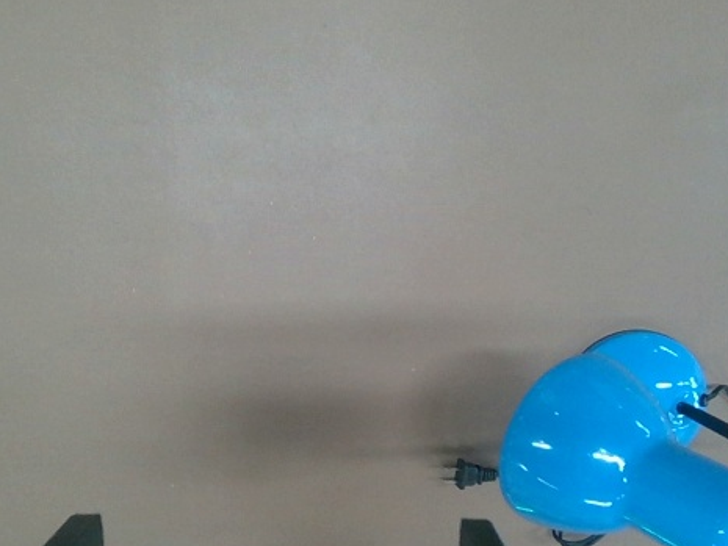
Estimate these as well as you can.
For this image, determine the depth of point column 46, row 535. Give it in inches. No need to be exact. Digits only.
22

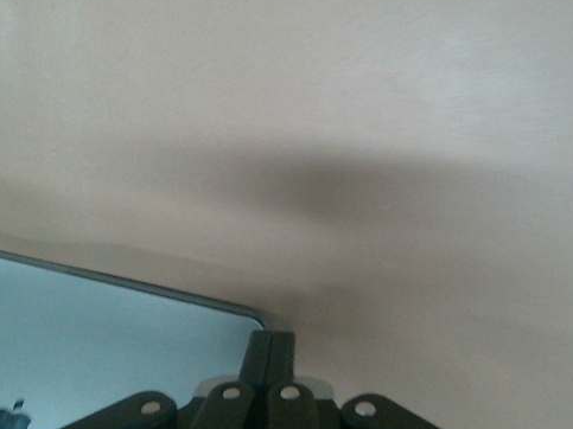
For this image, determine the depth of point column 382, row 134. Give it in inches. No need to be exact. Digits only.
9

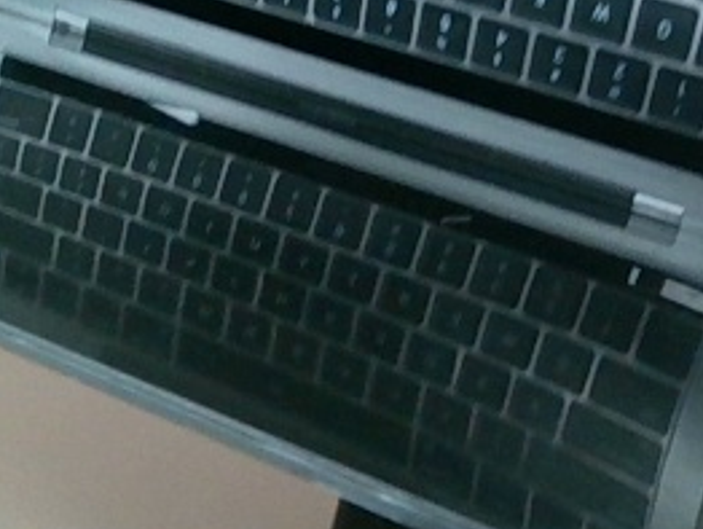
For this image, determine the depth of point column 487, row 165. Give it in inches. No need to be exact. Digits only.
13

